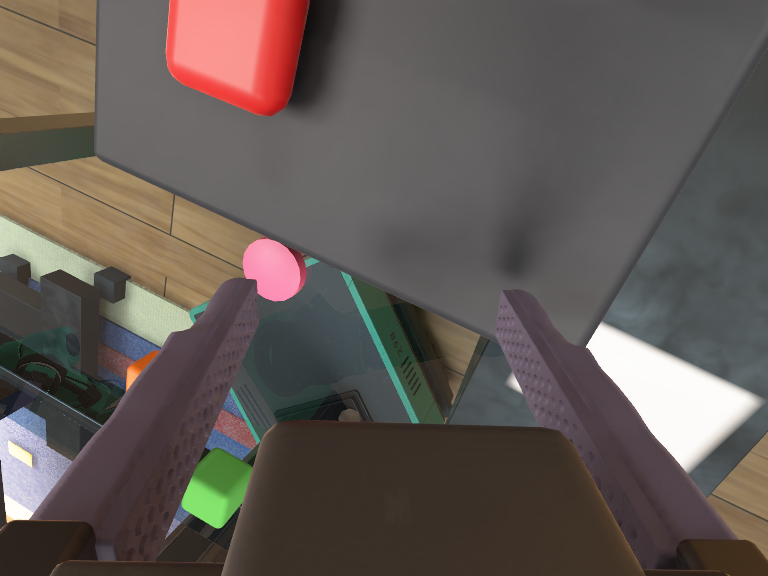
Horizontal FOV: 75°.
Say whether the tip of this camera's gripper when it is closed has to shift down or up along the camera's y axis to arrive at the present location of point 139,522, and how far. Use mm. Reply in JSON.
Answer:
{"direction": "down", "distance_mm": 31}

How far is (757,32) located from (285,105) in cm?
14.6

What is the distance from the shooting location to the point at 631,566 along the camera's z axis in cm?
3.6

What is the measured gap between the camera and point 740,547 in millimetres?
75

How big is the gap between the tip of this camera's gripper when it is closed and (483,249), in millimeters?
48

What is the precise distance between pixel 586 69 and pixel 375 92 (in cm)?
7.1

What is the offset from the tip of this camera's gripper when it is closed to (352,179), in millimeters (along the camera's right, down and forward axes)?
(-11, -49, 26)

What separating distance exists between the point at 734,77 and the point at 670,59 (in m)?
0.018

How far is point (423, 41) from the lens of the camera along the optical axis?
16.8 centimetres

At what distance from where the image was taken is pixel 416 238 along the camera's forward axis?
0.195 m

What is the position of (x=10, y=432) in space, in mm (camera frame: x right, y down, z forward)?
(-1430, 553, 1906)

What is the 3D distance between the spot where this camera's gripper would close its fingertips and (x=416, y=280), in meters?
0.037

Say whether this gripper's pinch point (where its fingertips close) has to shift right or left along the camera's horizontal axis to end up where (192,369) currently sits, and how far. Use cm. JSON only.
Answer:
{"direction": "left", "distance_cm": 4.2}

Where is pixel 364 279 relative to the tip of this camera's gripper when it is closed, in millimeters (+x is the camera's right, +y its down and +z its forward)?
(-7, -10, 42)

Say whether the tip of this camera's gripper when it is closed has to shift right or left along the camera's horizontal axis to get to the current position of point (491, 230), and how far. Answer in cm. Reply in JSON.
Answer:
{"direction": "right", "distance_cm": 4.1}

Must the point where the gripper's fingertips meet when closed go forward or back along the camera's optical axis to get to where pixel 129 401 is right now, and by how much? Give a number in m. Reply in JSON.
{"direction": "back", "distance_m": 0.068}

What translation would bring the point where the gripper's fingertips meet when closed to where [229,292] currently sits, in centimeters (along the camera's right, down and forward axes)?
(-4.5, -0.5, -1.8)

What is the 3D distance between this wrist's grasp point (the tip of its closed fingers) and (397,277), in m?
0.038

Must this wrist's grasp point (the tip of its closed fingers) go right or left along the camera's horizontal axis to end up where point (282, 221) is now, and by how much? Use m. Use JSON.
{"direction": "left", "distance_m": 0.042}

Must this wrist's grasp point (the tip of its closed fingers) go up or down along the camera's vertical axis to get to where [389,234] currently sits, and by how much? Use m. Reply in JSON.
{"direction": "up", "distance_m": 0.028}
